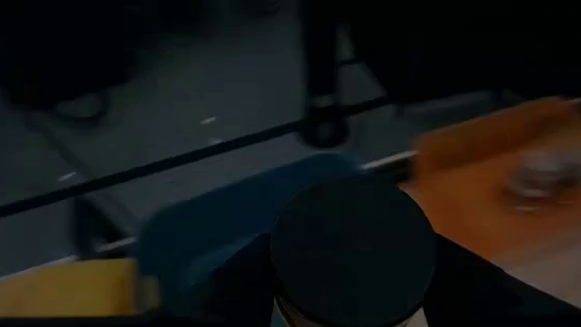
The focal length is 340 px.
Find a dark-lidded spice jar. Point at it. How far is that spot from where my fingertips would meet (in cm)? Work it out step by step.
Where the fingertips would meet: pixel (340, 249), depth ≈ 11.0 cm
Dark-lidded spice jar: pixel (351, 259), depth ≈ 8.3 cm
Ahead = object depth - fingertip depth = 8.3 - 11.0 = -2.7 cm
Right of the fingertips ≈ 0.0 cm
Down from the fingertips ≈ -0.2 cm
Total distance = sqrt(ahead^2 + right^2 + down^2) = sqrt((-2.7)^2 + 0.0^2 + (-0.2)^2) = 2.7 cm
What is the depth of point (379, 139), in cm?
170.0
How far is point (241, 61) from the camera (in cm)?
225.8
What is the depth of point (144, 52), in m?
2.438
